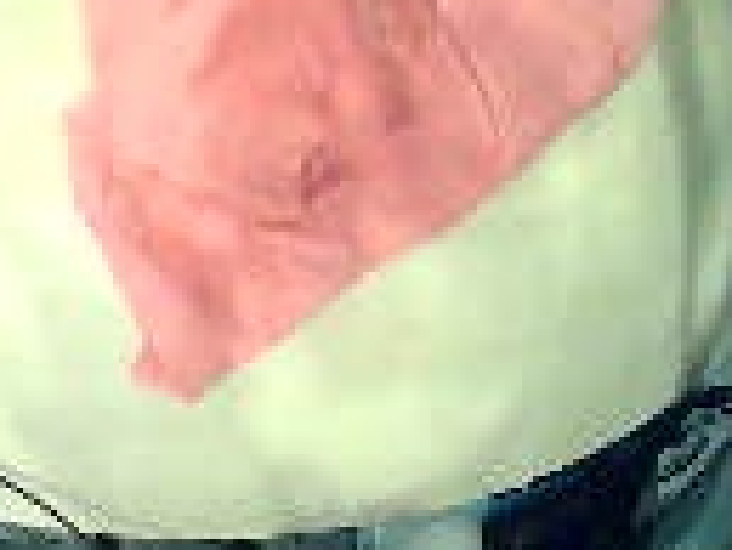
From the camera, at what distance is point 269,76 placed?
16.6 centimetres

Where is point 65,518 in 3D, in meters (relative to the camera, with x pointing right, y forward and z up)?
(-0.221, 0.286, -0.229)

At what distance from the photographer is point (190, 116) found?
0.148 m

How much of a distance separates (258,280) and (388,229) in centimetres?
7.2

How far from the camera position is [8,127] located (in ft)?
0.577

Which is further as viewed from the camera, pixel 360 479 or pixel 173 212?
pixel 360 479

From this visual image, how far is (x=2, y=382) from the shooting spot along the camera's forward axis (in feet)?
0.788

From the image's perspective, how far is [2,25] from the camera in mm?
153

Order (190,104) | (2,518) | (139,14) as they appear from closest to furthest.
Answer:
(190,104) → (139,14) → (2,518)

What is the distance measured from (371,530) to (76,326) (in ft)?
1.101

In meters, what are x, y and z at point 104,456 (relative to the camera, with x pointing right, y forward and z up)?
(-0.183, 0.285, -0.154)

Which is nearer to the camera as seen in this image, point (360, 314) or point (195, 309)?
point (195, 309)

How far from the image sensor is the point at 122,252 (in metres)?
0.160

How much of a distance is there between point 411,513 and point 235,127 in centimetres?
35.0

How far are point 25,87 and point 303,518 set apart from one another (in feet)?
1.267

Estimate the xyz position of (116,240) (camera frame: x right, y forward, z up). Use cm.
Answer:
(-10.0, 15.8, 1.3)

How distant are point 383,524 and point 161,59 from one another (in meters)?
0.408

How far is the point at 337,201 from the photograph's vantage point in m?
0.207

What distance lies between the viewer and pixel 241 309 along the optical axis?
0.629 ft

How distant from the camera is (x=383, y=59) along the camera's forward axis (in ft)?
0.638

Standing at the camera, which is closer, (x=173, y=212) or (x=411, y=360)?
(x=173, y=212)

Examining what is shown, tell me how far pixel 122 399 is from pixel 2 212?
16.0 cm

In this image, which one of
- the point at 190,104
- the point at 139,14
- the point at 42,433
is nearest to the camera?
the point at 190,104
